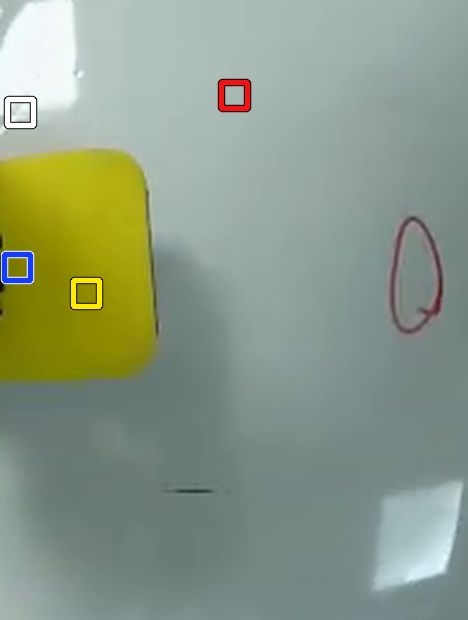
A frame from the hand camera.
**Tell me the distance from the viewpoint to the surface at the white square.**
about 0.149 meters

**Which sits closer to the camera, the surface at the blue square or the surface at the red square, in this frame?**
the surface at the blue square

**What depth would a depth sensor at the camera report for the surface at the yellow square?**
about 0.092 meters

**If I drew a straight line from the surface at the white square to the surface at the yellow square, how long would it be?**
about 0.097 meters

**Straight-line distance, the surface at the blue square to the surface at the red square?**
about 0.106 meters

